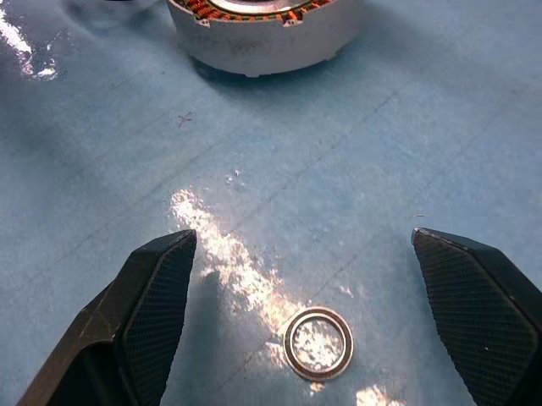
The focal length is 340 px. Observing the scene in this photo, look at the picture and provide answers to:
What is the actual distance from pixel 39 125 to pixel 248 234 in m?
0.121

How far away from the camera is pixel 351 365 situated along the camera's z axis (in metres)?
0.098

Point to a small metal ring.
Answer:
[318,342]

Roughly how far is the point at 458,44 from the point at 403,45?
2.6 centimetres

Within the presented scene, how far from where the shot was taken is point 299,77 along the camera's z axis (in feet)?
0.525

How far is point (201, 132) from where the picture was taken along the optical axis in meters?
0.148

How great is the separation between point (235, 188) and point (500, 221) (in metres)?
0.097

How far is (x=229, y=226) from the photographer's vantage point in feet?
0.409

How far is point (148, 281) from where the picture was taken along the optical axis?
0.069m

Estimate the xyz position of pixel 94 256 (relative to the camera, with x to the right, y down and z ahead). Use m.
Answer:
(-0.064, 0.020, 0.122)

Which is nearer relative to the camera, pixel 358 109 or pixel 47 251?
pixel 47 251

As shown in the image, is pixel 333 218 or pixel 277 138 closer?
pixel 333 218

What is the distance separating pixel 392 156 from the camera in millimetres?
134

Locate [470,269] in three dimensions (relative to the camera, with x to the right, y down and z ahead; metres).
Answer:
(0.046, 0.015, 0.075)

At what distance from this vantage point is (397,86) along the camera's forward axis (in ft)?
0.500

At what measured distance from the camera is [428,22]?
0.173 metres

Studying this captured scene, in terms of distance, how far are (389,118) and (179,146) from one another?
92 mm

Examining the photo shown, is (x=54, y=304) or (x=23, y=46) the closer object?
(x=54, y=304)
